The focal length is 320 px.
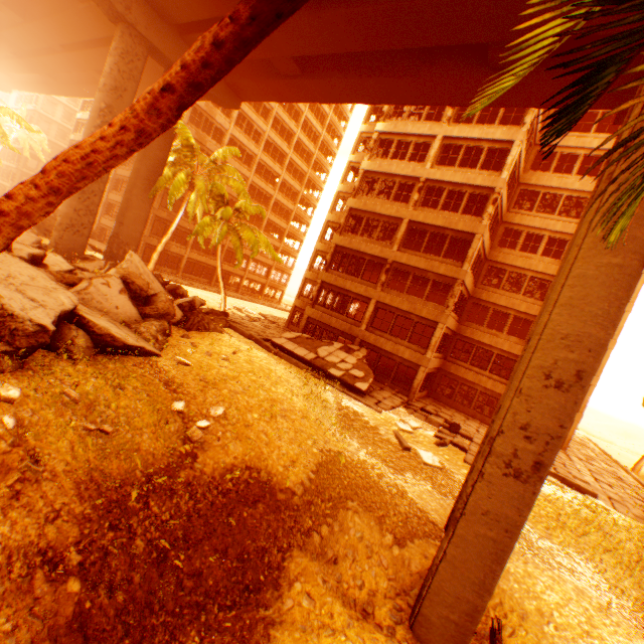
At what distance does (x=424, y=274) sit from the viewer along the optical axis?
2172 cm

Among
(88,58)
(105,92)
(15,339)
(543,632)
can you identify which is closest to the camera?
(15,339)

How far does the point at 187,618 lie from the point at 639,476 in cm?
3825

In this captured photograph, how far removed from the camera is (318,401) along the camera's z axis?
1488cm

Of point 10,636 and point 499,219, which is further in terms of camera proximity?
point 499,219

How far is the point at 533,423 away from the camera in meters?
6.56

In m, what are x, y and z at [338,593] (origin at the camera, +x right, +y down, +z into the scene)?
(0.39, 6.44, 7.65)

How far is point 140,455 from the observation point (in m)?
6.62

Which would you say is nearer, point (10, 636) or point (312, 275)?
point (10, 636)

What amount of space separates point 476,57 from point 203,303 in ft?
54.7

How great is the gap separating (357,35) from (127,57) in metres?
13.0

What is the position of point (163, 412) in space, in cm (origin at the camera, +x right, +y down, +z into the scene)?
(-387, 220, 787)

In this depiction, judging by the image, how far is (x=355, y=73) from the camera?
17078 mm

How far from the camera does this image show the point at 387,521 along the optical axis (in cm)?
938

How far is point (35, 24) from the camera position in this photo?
2459 cm

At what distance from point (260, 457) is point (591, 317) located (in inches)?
329

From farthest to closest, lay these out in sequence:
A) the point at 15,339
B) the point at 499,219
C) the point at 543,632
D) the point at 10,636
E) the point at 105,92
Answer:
the point at 499,219 > the point at 105,92 > the point at 543,632 > the point at 15,339 > the point at 10,636

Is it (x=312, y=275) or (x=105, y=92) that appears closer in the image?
(x=105, y=92)

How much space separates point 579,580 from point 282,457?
9768 millimetres

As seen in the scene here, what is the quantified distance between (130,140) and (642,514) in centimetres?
2533

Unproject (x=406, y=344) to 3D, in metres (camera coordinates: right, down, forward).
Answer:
(5.68, 1.53, 21.75)

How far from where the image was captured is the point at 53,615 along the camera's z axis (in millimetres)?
4379

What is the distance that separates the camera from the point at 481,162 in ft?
68.3
